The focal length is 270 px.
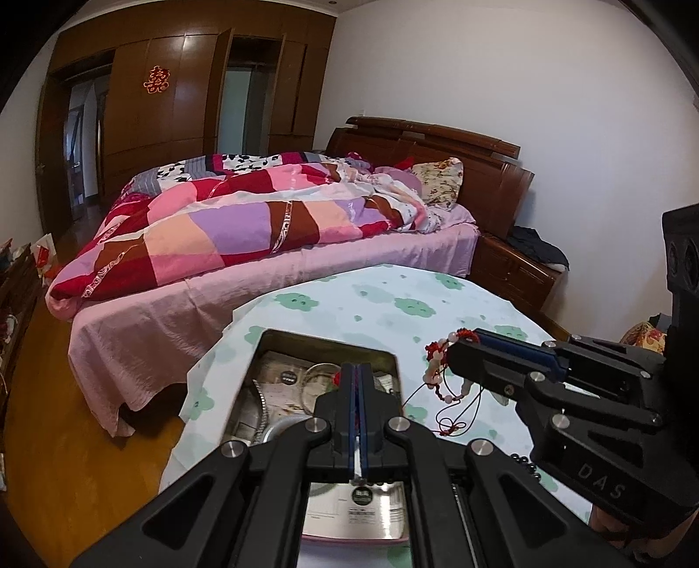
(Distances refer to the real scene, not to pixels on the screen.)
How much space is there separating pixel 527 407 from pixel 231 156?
7.164 feet

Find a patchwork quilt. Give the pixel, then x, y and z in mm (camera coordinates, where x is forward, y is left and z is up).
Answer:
(262, 223), at (778, 278, 241)

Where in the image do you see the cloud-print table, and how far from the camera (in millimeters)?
(393, 297), 444 millimeters

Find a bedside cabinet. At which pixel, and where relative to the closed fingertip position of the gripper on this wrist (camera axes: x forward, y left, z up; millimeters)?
(516, 267), offset (1154, -907, 223)

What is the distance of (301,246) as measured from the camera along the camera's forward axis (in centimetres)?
87.7

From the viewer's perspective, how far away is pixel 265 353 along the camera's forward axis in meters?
0.290

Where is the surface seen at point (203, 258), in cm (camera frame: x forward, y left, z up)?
(65.9, 41.2, 12.0)

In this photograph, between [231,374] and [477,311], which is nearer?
[231,374]

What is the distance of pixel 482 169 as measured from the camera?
55.60 inches

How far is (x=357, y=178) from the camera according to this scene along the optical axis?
1.477 metres

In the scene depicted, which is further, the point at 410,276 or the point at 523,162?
the point at 523,162

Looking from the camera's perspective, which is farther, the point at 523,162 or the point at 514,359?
the point at 523,162

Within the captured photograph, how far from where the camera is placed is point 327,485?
18.9 cm

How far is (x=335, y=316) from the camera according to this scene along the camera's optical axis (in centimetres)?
38.6

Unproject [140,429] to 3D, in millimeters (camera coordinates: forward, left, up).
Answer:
(649, 750, -454)

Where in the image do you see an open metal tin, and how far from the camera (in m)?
[326, 343], 0.283 m

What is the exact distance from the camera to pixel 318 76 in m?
2.495

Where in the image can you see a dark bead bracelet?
[529, 465]

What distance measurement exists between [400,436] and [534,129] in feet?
6.503

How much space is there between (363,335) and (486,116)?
76.97 inches

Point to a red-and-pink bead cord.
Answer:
(441,363)

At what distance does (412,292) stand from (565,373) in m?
0.374

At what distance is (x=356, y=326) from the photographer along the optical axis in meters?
0.377
